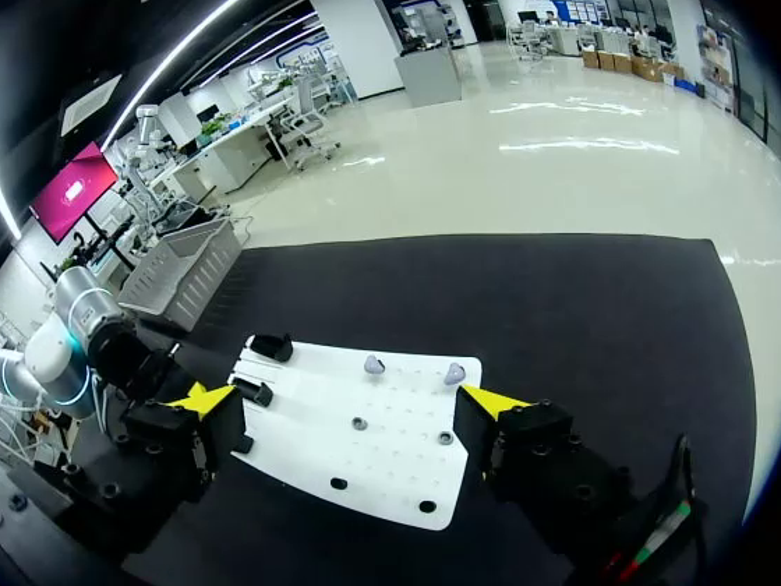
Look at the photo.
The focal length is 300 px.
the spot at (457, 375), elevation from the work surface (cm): 3
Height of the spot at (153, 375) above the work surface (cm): 9
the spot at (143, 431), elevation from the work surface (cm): 22
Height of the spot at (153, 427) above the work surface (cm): 22
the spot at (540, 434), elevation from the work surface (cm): 17
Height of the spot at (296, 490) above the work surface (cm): 0
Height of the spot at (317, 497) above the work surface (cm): 0
